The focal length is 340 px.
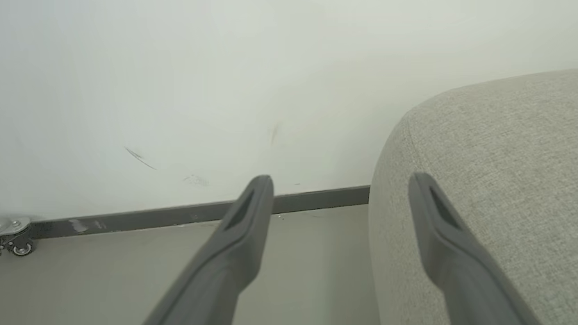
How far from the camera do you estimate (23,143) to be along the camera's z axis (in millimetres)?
709

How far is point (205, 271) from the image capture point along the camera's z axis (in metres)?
0.077

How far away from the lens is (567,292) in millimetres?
137

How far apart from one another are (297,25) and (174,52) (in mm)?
201

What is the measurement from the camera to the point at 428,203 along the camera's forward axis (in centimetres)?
9.2

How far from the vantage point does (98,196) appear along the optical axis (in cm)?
76.9

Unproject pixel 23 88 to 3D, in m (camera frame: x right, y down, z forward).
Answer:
(-0.452, -0.124, 0.647)

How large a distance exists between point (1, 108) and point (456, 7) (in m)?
0.784

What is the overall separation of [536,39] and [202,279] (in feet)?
2.076

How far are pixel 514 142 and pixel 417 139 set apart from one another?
82 millimetres

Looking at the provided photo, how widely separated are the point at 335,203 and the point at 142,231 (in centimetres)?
43.5

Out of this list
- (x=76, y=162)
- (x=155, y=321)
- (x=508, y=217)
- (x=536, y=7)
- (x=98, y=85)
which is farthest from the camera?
(x=76, y=162)

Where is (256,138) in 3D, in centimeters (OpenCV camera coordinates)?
(-5.8, -4.3, 66.4)

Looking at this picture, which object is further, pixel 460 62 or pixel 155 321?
pixel 460 62

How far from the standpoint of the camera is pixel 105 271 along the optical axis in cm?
71.5

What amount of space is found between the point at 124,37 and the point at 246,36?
0.189 m

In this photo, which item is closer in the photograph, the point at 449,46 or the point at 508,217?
the point at 508,217

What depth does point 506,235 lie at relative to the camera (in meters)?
0.174

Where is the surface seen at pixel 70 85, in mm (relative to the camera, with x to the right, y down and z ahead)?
(-366, -127, 637)

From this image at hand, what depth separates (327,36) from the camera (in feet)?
1.805

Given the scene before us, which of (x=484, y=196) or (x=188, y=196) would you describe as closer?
(x=484, y=196)

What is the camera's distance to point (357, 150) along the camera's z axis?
2.165 feet

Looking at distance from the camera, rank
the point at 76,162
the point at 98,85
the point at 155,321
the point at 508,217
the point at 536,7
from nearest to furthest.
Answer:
1. the point at 155,321
2. the point at 508,217
3. the point at 536,7
4. the point at 98,85
5. the point at 76,162
